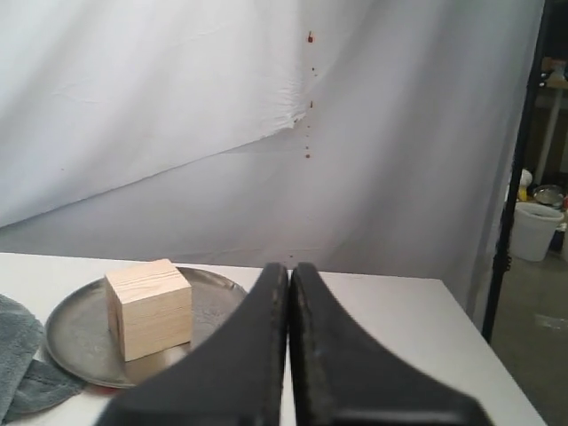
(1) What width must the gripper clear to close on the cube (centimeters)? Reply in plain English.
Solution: The cube is roughly 10.2 centimetres across.
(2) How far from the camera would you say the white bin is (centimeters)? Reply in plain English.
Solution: The white bin sits 274.1 centimetres from the camera.
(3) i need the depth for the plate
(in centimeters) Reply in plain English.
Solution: In camera coordinates, the plate has a depth of 54.9 centimetres.
